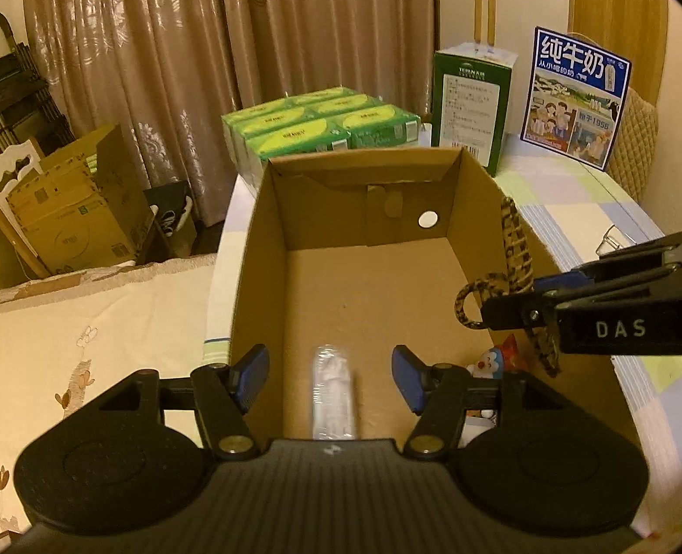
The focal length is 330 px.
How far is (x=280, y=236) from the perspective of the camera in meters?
0.352

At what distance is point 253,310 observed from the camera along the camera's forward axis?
0.708 ft

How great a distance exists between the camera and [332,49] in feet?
3.674

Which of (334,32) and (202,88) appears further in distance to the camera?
(202,88)

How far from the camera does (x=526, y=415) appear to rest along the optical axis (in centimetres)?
6.4

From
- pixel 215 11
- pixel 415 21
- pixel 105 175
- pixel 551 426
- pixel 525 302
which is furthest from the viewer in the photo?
pixel 415 21

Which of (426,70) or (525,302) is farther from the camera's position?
(426,70)

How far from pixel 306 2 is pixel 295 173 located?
122.0 cm

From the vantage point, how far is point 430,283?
358mm

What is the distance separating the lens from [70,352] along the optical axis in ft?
2.009

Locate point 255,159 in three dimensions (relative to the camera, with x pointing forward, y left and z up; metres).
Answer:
(0.401, 0.112, 0.155)

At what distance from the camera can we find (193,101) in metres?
1.200

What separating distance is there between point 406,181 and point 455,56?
10.59 inches

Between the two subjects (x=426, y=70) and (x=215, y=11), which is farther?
(x=426, y=70)

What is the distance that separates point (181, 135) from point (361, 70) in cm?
88.1

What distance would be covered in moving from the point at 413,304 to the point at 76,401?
0.752 m

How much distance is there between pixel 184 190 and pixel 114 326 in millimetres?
929

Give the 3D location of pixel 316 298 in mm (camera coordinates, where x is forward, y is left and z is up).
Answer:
(350, 26, -23)

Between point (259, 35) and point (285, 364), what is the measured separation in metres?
1.308

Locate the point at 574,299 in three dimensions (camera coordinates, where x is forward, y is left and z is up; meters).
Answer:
(0.113, -0.099, -0.010)

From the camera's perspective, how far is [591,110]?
18.58 inches

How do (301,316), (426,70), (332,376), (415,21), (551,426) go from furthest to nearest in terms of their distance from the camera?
(426,70)
(415,21)
(301,316)
(332,376)
(551,426)

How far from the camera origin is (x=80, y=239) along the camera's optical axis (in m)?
0.781
